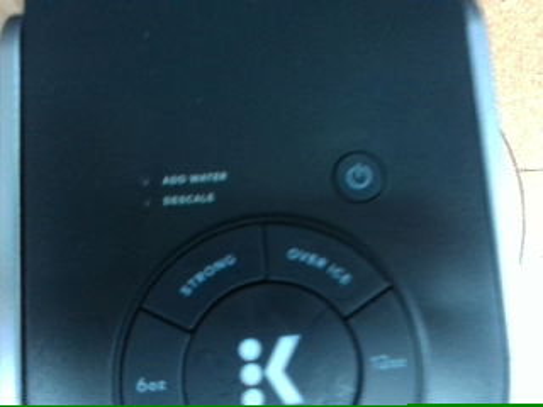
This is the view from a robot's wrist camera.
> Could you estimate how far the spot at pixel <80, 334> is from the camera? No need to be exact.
12 centimetres.
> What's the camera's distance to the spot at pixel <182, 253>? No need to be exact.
12 centimetres.
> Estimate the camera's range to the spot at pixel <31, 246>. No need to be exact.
12 centimetres.
